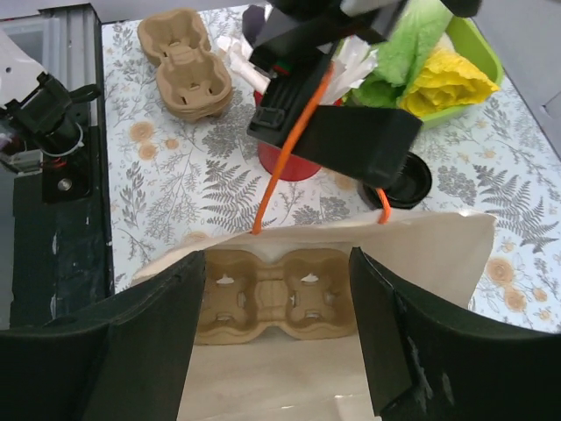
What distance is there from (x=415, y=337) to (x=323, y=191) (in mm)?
447

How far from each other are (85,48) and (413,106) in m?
0.581

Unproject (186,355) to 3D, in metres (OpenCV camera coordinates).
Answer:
(-0.033, 0.050, 0.121)

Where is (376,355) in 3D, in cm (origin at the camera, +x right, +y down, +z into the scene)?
(3.1, 4.6, 11.0)

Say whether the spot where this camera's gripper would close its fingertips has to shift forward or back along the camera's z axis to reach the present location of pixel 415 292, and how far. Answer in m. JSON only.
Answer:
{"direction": "back", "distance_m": 0.051}

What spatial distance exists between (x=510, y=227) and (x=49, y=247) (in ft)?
2.177

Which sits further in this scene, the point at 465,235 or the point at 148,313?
the point at 465,235

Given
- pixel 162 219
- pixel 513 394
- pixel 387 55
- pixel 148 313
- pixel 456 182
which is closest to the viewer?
pixel 513 394

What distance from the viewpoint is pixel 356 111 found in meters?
0.106

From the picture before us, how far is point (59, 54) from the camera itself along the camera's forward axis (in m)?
0.600

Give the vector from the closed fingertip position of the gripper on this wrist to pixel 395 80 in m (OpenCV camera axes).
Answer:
(0.143, -0.184, 0.272)

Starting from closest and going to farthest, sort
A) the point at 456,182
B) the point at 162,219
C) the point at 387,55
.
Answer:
the point at 387,55
the point at 162,219
the point at 456,182

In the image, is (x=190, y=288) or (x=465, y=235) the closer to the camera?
(x=190, y=288)

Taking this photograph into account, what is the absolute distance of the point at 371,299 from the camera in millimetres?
116

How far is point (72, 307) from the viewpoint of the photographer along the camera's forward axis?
1.464 feet

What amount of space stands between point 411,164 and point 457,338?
47.1 cm

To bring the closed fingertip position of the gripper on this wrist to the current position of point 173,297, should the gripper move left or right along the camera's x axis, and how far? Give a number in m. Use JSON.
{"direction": "left", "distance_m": 0.032}

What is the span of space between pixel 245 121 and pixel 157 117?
0.478 feet

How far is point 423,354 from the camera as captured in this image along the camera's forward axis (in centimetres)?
7.4

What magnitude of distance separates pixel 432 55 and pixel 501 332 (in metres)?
0.524

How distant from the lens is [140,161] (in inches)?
20.86

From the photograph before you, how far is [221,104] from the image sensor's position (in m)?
0.517

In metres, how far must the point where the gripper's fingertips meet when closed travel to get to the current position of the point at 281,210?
0.358

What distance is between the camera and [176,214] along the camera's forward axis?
499 millimetres

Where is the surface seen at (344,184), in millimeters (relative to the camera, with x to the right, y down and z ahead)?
(96, -45, 524)

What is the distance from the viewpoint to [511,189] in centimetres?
52.9

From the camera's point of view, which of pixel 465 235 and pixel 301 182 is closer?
pixel 465 235
